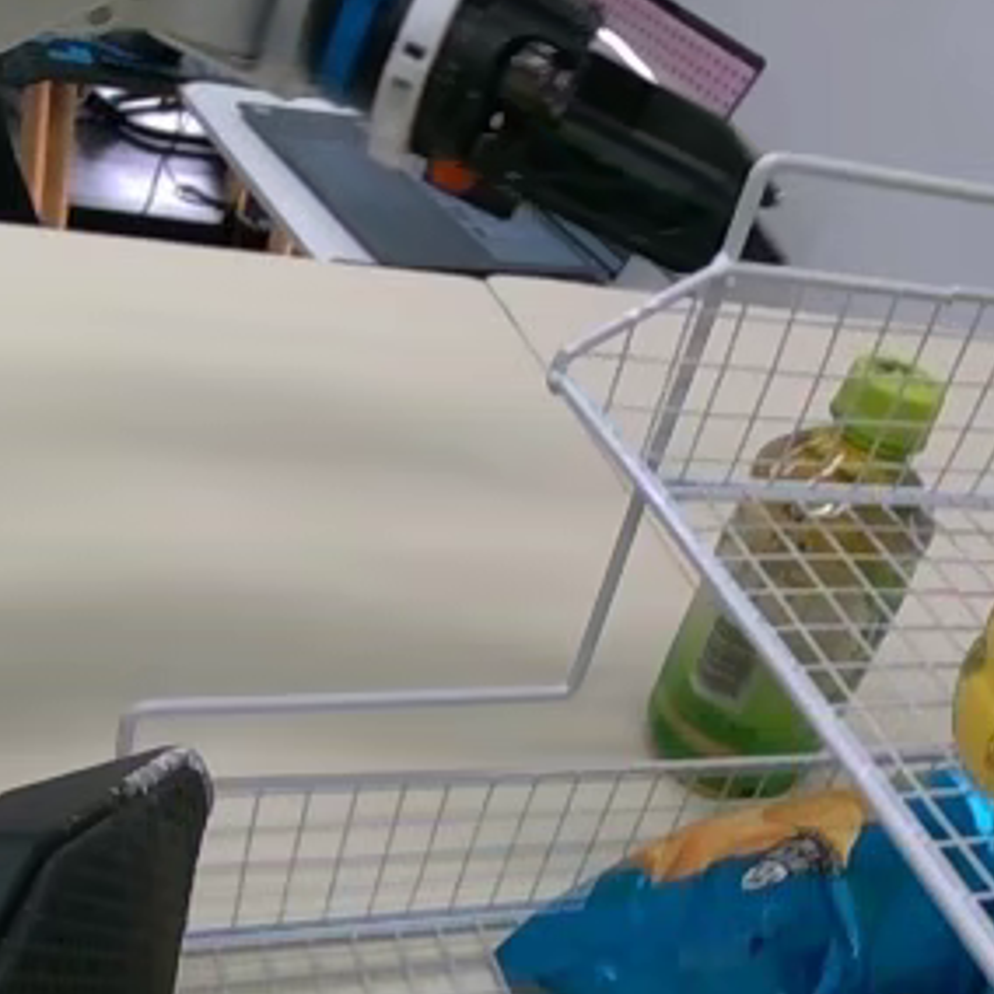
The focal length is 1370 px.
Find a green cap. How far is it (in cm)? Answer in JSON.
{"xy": [890, 397], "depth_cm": 38.4}
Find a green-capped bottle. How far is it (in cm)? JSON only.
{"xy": [827, 568], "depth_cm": 39.8}
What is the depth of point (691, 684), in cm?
43.9
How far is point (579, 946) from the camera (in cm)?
33.8
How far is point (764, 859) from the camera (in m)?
0.28
